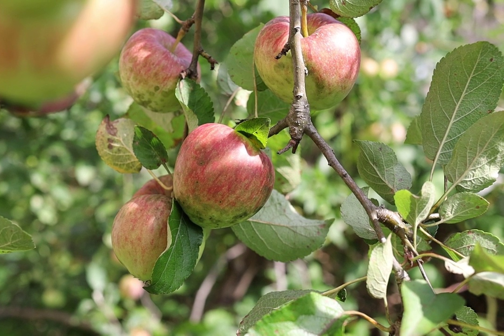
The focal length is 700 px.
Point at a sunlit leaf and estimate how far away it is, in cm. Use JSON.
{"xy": [281, 231], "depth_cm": 52.0}
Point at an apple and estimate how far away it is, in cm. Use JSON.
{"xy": [221, 176], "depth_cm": 43.5}
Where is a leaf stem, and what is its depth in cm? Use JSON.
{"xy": [369, 320], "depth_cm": 41.5}
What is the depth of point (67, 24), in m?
0.30
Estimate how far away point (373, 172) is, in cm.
47.1
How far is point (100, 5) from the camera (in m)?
0.30
